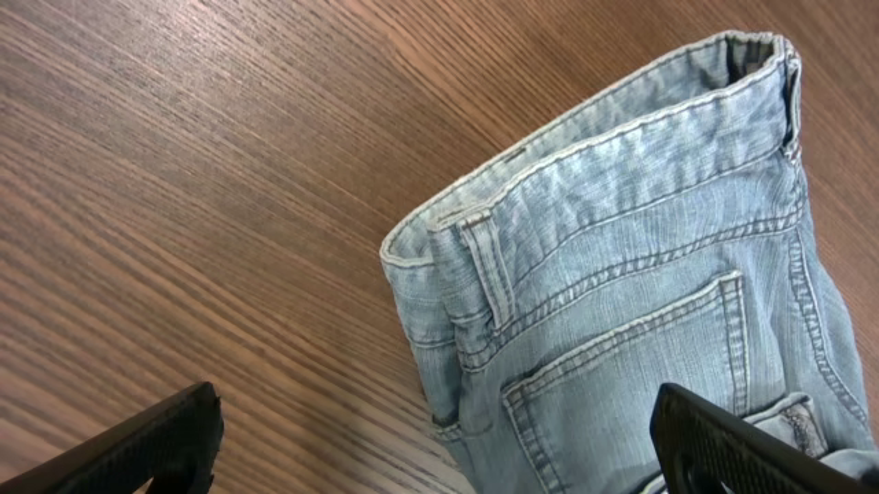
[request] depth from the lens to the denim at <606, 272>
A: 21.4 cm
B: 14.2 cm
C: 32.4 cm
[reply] A
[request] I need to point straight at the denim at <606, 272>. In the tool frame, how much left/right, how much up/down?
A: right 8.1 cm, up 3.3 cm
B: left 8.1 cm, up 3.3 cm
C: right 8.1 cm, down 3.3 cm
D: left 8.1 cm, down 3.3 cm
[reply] C
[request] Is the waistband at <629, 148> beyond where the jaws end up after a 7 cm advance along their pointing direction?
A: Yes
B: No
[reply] A
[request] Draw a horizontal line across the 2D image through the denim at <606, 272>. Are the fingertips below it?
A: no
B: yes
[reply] B
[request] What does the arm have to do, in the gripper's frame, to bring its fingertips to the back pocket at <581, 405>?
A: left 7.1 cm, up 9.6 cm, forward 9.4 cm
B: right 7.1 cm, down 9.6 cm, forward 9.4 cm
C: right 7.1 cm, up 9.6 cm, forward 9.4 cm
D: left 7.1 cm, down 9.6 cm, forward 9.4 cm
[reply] B
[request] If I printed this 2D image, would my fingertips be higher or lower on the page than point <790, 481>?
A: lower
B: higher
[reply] B
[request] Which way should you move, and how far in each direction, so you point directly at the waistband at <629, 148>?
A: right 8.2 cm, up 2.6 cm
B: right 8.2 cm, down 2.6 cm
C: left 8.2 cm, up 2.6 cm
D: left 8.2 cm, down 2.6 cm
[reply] A
